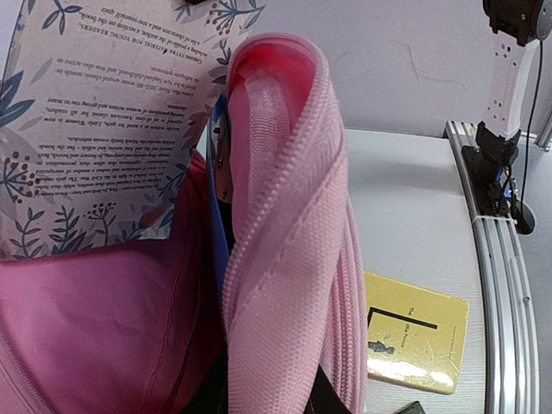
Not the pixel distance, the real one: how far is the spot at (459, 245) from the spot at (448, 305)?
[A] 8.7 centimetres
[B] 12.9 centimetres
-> B
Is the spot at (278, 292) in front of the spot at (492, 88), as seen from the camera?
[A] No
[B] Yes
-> B
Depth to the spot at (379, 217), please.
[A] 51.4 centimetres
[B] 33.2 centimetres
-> A
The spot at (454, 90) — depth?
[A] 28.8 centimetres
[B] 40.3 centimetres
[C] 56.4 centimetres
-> C
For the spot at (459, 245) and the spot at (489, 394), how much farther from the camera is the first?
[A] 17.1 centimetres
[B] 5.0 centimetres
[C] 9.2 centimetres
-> A
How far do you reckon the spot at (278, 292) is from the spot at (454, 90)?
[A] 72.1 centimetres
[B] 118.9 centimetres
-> A
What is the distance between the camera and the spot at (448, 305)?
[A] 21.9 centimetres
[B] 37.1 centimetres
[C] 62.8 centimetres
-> B
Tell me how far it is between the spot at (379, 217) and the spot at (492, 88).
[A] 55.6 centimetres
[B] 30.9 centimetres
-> B
